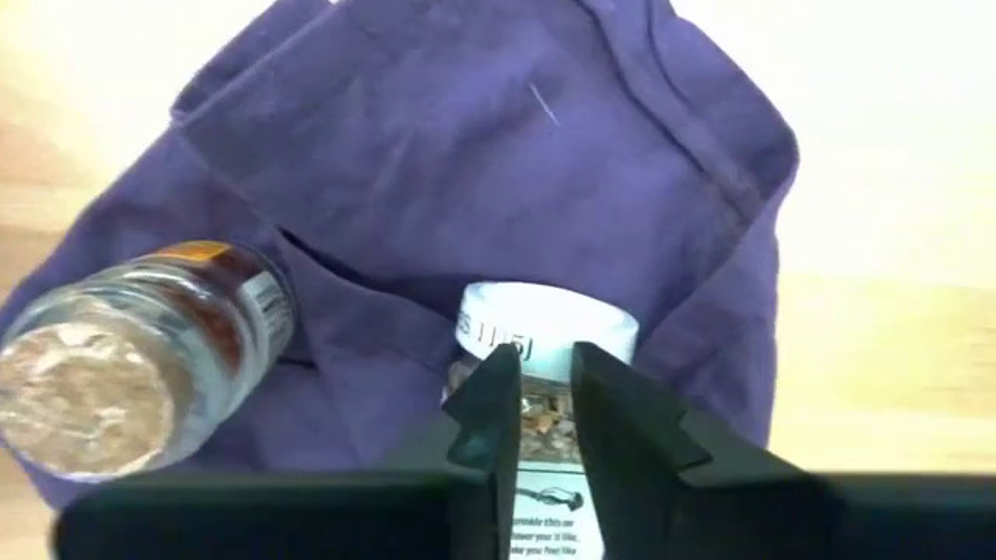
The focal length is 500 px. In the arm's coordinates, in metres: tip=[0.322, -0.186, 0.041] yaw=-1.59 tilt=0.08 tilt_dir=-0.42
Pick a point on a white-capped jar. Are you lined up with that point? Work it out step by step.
White-capped jar: at (545, 330)
Going straight down, the gripper lands at: (546, 364)
Offset right in the picture ≈ 0.000 m
Offset up in the picture ≈ 0.009 m
Picture right, in the arm's axes = (cos(yaw), sin(yaw)) = (cos(-1.59), sin(-1.59)) = (-0.019, -1.000)
Picture up, in the arm's axes = (-sin(yaw), cos(yaw)) = (1.000, -0.019)
Move = offset right × picture right + offset up × picture up = 0.000 × (-0.019, -1.000) + 0.009 × (1.000, -0.019) = (0.009, 0.000) m
Goal = tip + move = (0.322, -0.186) + (0.009, 0.000) = (0.331, -0.186) m
Length of the move = √(0.009² + 0.000²) = 0.009 m
Lined up (within 0.02 m)? 0.009 < 0.02, so yes
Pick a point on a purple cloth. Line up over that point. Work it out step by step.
Purple cloth: at (467, 140)
Going straight down, the gripper lands at: (546, 364)
Offset right in the picture ≈ -0.017 m
Offset up in the picture ≈ 0.047 m
Picture right, in the arm's axes = (cos(yaw), sin(yaw)) = (cos(-1.59), sin(-1.59)) = (-0.019, -1.000)
Picture up, in the arm's axes = (-sin(yaw), cos(yaw)) = (1.000, -0.019)
Move = offset right × picture right + offset up × picture up = -0.017 × (-0.019, -1.000) + 0.047 × (1.000, -0.019) = (0.047, 0.016) m
Goal = tip + move = (0.322, -0.186) + (0.047, 0.016) = (0.369, -0.170) m
Length of the move = √(0.047² + 0.016²) = 0.050 m
Lined up to begin with (within 0.02 m)? 0.050 ≥ 0.02, so no
